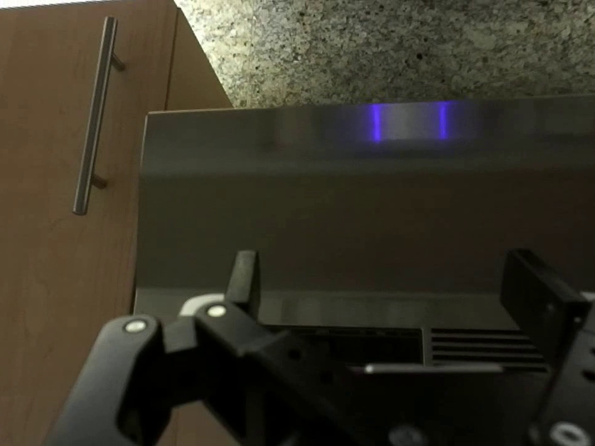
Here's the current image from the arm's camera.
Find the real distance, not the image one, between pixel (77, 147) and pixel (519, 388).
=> approximately 45.0 cm
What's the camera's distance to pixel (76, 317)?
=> approximately 39.6 cm
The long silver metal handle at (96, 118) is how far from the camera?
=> approximately 42.5 cm
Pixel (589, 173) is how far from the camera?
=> approximately 25.1 cm
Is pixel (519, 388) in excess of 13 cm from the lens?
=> no
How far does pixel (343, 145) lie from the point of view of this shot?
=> approximately 26.0 cm
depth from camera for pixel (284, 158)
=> approximately 26.8 cm
